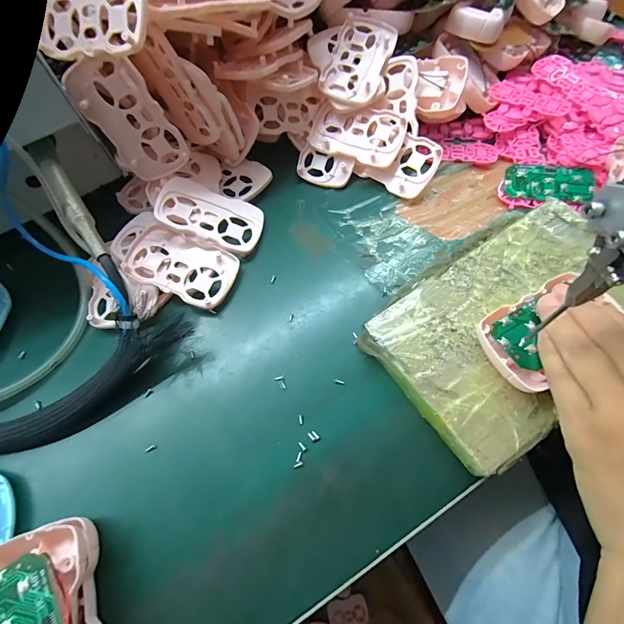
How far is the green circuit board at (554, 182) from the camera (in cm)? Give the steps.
Edge pixels: (502, 182), (596, 188)
Physical size: about 8.7 cm
Size in the image = sqrt((596 - 502)^2 + (188 - 182)^2) = 94 px
Focal length: about 340 px
Distance from the camera = focal length * physical size / size in the image = 340 * 8.7 / 94 = 31.5 cm
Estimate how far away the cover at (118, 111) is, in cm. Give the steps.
Edge pixels: (83, 59), (171, 174)
Physical size: about 11.3 cm
Size in the image = sqrt((171 - 83)^2 + (174 - 59)^2) = 145 px
Distance from the camera = focal length * physical size / size in the image = 340 * 11.3 / 145 = 26.5 cm
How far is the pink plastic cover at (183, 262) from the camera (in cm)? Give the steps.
Edge pixels: (117, 235), (230, 290)
Physical size: about 10.6 cm
Size in the image = sqrt((230 - 117)^2 + (290 - 235)^2) = 126 px
Distance from the camera = focal length * physical size / size in the image = 340 * 10.6 / 126 = 28.6 cm
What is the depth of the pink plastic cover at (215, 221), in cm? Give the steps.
Edge pixels: (158, 195), (260, 237)
Physical size: about 9.7 cm
Size in the image = sqrt((260 - 158)^2 + (237 - 195)^2) = 110 px
Distance from the camera = focal length * physical size / size in the image = 340 * 9.7 / 110 = 30.0 cm
